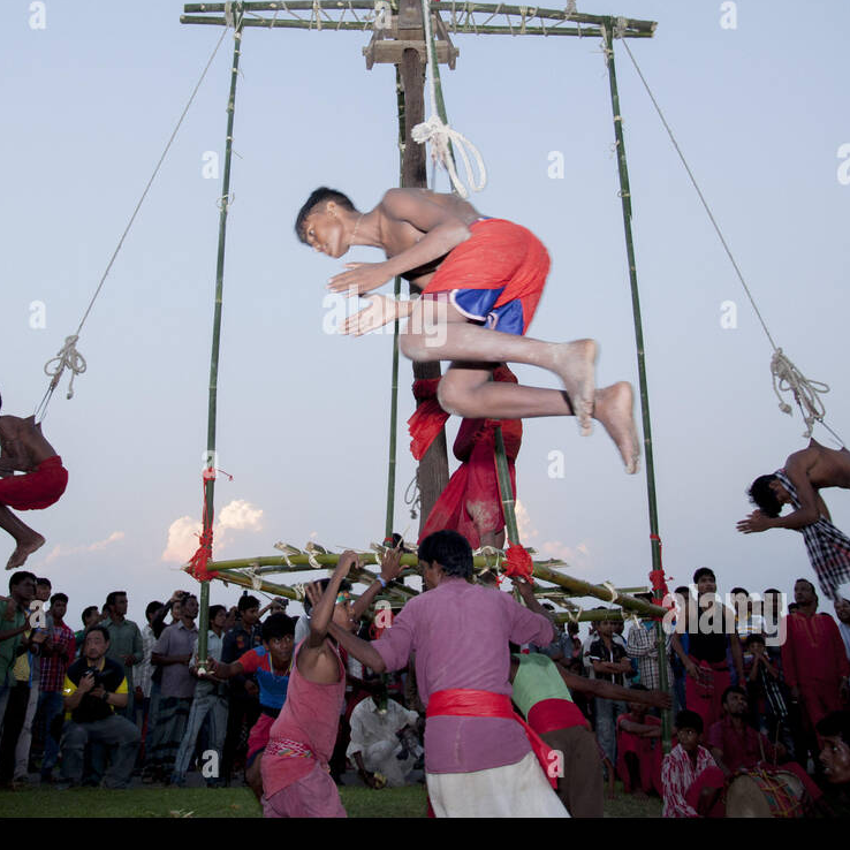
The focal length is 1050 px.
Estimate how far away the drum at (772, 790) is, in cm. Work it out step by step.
Endpoints: (725, 796), (810, 797)
Real size ≈ 38.3 cm
Size in the image = √((810 - 725)² + (797 - 796)²) = 85 px
Distance from the camera = focal length × real size / size in the image = 1050 × 38.3 / 85 = 473.1 cm
